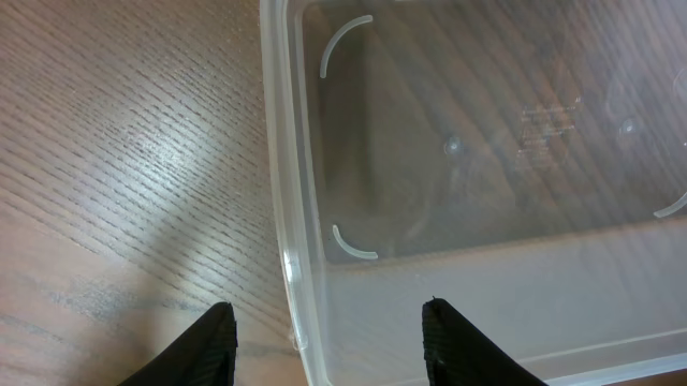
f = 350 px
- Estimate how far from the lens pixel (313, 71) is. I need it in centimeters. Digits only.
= 18.1
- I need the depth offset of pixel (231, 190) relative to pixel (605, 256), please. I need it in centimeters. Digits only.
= -7.4
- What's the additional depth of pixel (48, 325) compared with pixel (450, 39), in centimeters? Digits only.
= 3.5
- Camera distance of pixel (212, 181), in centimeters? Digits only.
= 19.7
